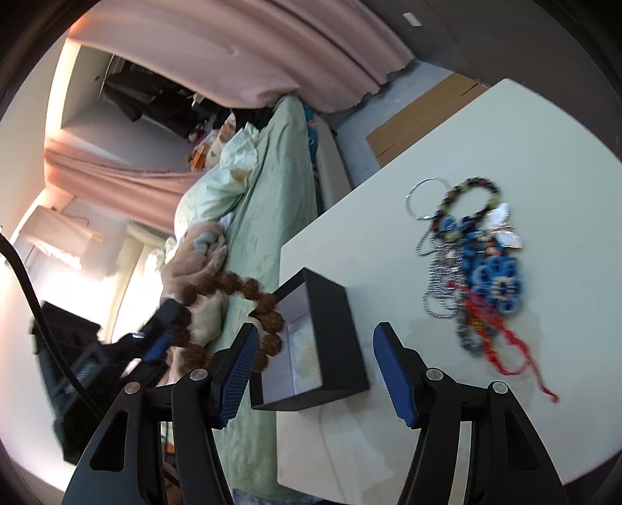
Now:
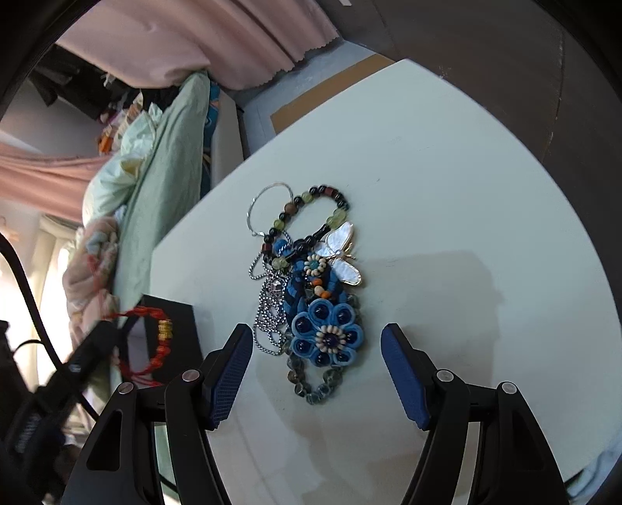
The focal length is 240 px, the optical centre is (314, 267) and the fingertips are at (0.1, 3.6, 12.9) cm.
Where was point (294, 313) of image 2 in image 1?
[473, 268]
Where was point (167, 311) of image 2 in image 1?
[323, 287]
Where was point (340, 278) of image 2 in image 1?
[506, 243]
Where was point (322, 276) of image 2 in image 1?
[493, 241]
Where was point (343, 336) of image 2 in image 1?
[510, 287]
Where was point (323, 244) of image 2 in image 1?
[487, 219]
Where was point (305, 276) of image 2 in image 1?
[477, 242]
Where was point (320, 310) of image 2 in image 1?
[494, 265]
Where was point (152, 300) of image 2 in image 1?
[312, 275]
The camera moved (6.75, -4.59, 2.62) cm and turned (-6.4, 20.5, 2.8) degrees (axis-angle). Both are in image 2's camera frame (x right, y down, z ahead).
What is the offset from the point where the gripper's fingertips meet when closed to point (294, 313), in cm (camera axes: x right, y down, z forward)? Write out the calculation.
In image 1: (473, 268)
Lens distortion: too large to triangulate
Estimated depth ≈ 13.9 cm
Right of the camera = (x - centre x) * depth / focal length = (294 - 314) * 13.9 / 240 = -1.2 cm
Down from the camera = (y - centre y) * depth / focal length = (313 - 267) * 13.9 / 240 = 2.7 cm
From the fingertips = (right, down, depth) - fingertips = (-1.2, 2.7, 13.9) - (0.1, 3.6, 12.9) = (-1.3, -0.9, 1.0) cm
Between the fingers? maybe
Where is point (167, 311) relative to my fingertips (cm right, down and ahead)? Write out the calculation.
In image 1: (323, 287)
Lens distortion: too large to triangulate
Estimated depth ≈ 19.1 cm
Right of the camera ≈ -13.7 cm
Down from the camera ≈ 4.1 cm
From the fingertips = (right, down, depth) - fingertips = (-13.7, 4.1, 19.1) - (0.1, 3.6, 12.9) = (-13.8, 0.5, 6.2) cm
Between the fingers? no
